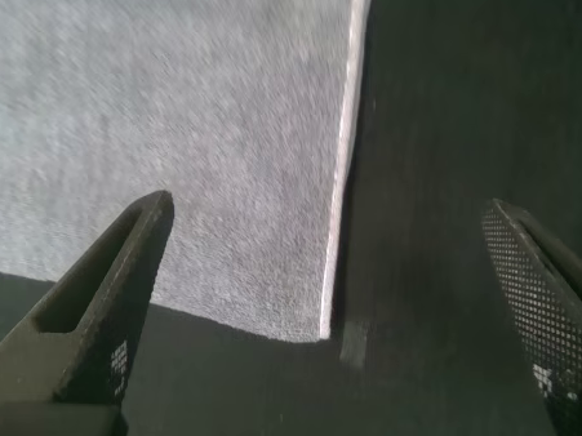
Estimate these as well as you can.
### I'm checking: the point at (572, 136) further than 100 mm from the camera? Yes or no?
yes

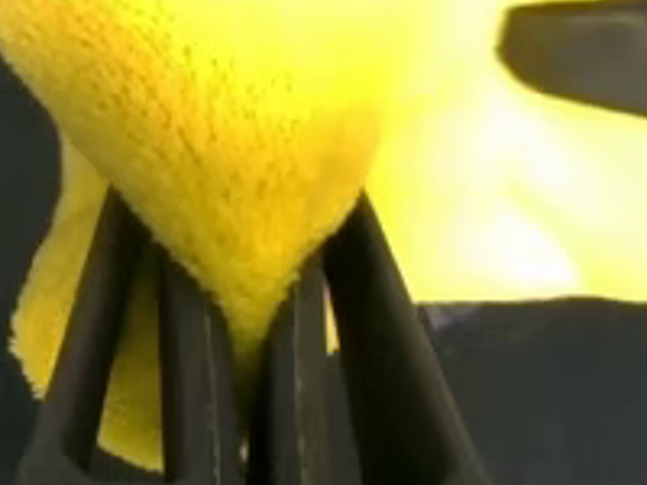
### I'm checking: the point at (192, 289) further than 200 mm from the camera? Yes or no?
no

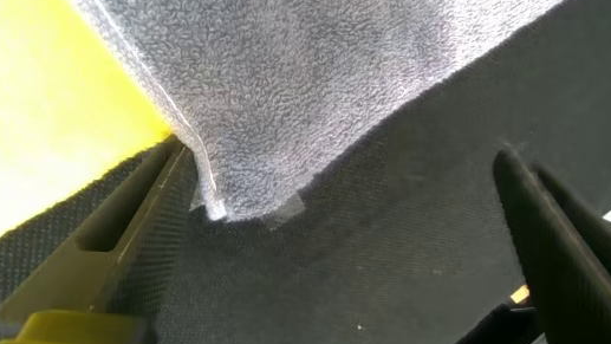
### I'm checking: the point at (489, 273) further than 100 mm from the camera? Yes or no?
yes

